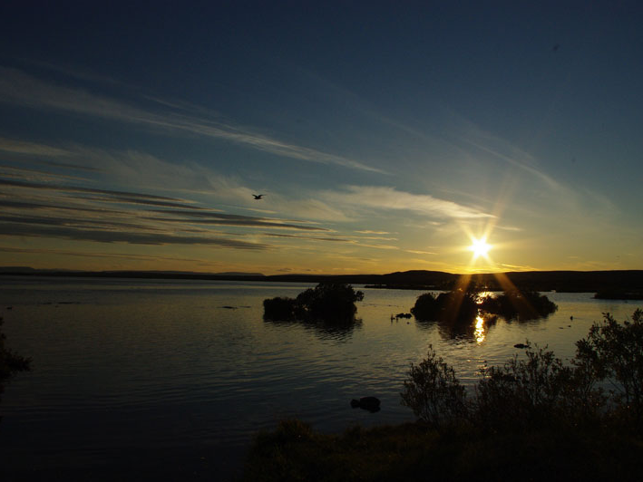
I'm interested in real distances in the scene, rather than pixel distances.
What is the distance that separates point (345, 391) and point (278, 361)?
44.6ft

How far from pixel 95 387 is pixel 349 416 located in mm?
19387

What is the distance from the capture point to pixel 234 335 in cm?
6351

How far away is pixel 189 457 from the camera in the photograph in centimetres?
2039

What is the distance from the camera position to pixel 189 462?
19818 millimetres

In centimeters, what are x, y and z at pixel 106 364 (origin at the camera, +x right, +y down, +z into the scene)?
(-1990, 1150, 4083)

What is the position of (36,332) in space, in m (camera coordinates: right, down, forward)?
(-38.99, 12.54, 60.12)

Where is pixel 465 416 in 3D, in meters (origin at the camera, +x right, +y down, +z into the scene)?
(6.74, 8.24, 21.11)

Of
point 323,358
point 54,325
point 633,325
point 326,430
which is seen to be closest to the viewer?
point 633,325

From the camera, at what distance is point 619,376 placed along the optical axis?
20.3 metres

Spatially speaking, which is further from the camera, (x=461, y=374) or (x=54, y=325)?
(x=54, y=325)

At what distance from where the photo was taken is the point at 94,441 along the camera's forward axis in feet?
72.9

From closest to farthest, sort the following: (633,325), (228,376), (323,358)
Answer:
(633,325) < (228,376) < (323,358)

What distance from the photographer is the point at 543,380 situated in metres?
20.6

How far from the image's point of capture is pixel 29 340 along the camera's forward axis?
53.6m

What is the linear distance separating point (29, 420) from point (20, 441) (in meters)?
3.60

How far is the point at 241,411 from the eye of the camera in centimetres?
2783

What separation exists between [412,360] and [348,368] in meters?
8.64

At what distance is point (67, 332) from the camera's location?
60.1m

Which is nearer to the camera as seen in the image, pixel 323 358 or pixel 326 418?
pixel 326 418

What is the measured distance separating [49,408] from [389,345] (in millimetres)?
40264

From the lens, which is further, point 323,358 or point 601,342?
point 323,358

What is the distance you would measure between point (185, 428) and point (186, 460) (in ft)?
15.6
